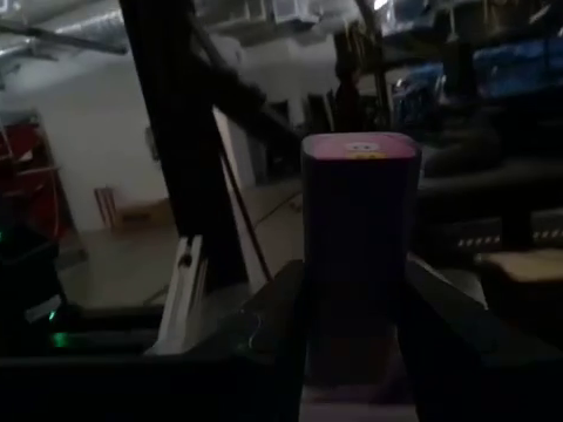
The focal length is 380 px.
Q: What's the range from the camera to pixel column 199, row 238? Report lengths in feet.
A: 1.0 ft
Q: What's the range from the camera to pixel column 183, row 339? Report lengths in feet.
A: 0.8 ft
Q: What's the range from the camera to the purple block at column 359, row 252? Report lengths in feet.
A: 0.3 ft
Q: What's the range from the camera to pixel column 85, row 95? Report lengths in feet.
A: 15.7 ft
Q: What's the range from the camera to pixel column 279, row 21? Report lengths in feet.
A: 15.8 ft
